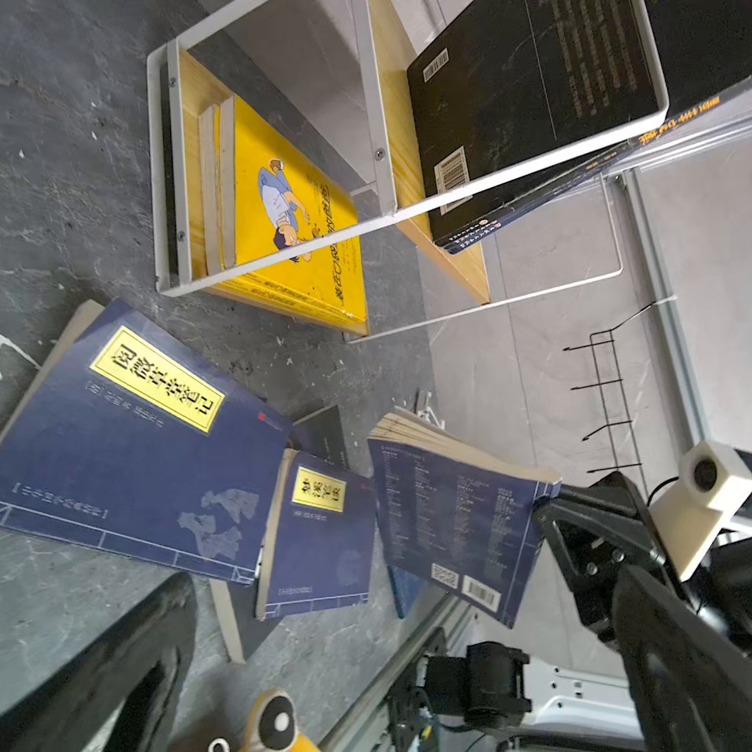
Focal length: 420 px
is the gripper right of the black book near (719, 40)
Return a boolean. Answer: false
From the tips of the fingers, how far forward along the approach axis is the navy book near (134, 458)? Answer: 6.3in
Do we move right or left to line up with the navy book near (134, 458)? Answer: left
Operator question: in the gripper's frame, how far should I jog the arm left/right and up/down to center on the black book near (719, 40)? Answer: right 6.3in / up 5.0in
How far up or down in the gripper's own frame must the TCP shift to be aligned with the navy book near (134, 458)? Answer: down 3.6in
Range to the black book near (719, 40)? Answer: 8.4in
